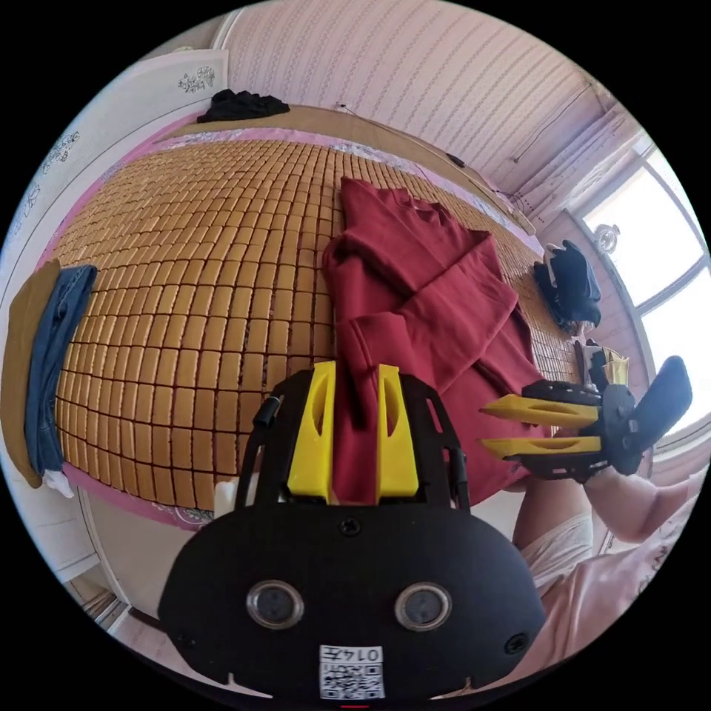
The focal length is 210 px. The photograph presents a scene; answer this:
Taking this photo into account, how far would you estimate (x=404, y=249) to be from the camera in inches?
11.42

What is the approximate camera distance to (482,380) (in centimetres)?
26.6

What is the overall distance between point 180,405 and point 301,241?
0.787 feet

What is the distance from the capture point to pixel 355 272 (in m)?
0.23

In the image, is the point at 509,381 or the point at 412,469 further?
the point at 509,381

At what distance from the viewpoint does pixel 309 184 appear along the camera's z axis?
30.1 cm

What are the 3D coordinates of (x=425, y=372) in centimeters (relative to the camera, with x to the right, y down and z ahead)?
(7.6, 1.1, 23.0)

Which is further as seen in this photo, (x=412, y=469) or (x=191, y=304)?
(x=191, y=304)

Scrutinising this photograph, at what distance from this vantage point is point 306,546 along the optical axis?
0.131 feet

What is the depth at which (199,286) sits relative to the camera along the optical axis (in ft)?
0.60

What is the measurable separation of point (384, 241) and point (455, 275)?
125 millimetres

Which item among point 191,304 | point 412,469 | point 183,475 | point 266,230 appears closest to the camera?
point 412,469

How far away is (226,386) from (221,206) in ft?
0.93

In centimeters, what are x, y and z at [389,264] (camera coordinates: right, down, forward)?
(4.0, -12.3, 24.4)

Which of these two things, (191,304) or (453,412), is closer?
(191,304)

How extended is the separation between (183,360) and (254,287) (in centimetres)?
10.7

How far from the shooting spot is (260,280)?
209 millimetres

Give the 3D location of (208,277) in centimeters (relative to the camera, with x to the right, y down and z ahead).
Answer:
(-16.9, -9.6, 18.8)

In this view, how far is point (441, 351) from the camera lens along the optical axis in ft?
0.80

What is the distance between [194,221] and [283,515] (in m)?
0.37

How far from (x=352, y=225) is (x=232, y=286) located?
0.18 m

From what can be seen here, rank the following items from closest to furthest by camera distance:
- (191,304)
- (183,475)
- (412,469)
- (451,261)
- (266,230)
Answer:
(412,469) → (183,475) → (191,304) → (266,230) → (451,261)

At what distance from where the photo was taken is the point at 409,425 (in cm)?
8.3
